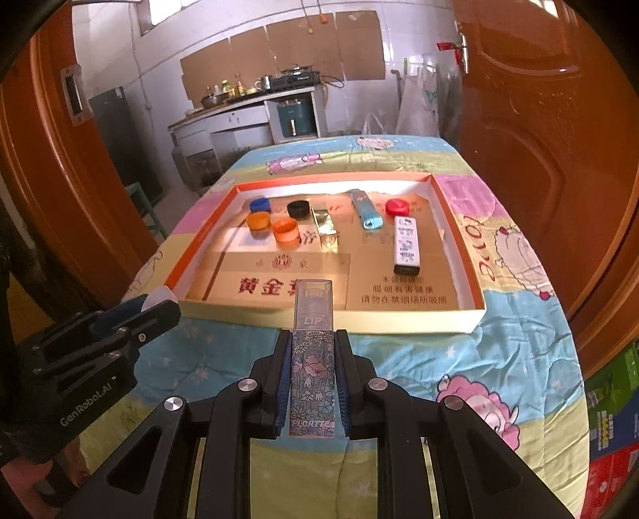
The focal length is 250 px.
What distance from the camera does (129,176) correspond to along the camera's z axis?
6.240ft

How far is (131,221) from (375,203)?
0.361 meters

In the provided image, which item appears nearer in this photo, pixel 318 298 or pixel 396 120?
pixel 318 298

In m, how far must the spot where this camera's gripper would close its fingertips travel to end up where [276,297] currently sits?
0.111

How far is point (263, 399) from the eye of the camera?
0.071 metres

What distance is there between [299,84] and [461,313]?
5.396 ft

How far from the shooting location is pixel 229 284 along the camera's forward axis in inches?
9.99

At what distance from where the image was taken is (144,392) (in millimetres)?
176

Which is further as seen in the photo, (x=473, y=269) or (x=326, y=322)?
(x=473, y=269)

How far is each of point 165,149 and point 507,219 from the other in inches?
117.65

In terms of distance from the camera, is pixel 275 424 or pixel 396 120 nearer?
pixel 275 424

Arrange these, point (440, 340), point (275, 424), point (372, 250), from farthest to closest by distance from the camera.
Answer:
point (372, 250) > point (440, 340) > point (275, 424)

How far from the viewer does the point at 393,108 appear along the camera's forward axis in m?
1.592

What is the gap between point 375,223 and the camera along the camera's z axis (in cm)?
27.0

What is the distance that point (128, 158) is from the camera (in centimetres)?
183.8

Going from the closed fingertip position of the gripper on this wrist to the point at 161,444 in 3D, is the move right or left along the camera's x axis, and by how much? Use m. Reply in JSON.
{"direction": "left", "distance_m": 0.041}

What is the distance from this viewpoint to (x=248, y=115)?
4.661 ft

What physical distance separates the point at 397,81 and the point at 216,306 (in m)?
2.078

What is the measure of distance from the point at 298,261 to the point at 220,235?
0.422 ft

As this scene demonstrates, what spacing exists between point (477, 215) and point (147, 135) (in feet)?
10.062

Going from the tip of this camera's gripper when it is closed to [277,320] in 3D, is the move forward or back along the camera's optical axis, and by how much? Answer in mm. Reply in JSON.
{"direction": "forward", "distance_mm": 70}

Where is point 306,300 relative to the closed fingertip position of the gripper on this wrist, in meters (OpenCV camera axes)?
(-0.005, -0.022, -0.001)

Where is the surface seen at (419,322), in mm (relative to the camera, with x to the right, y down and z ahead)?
(78, 36, 169)

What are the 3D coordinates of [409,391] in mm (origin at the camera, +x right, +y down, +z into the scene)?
(68, 84, 153)

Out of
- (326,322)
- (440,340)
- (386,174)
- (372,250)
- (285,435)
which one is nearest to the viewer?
(326,322)

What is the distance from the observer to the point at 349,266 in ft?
0.796

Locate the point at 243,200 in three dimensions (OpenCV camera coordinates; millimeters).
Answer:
(-117, -119, 378)
